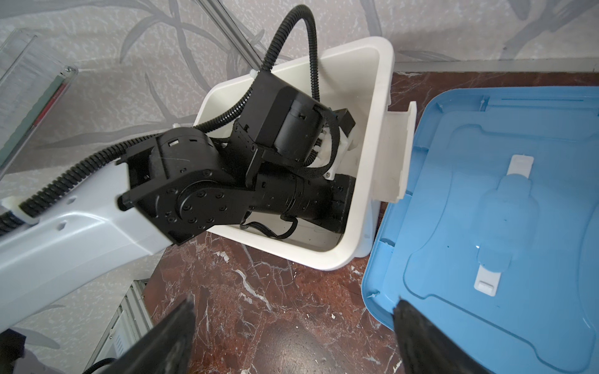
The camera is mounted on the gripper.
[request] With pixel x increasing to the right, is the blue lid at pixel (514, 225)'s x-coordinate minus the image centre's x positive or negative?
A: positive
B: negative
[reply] A: positive
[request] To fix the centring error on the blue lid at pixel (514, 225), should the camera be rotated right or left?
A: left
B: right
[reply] B: right
